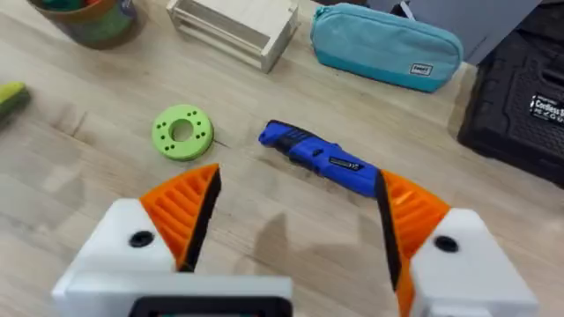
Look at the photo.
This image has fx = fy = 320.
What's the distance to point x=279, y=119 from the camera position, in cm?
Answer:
52.3 centimeters
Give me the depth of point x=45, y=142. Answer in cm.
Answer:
50.2 centimeters
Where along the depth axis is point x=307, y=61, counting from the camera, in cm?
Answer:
55.4 centimeters
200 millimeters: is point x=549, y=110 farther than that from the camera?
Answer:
yep
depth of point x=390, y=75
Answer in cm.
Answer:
52.6 centimeters
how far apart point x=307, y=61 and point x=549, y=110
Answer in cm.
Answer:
37.1 centimeters
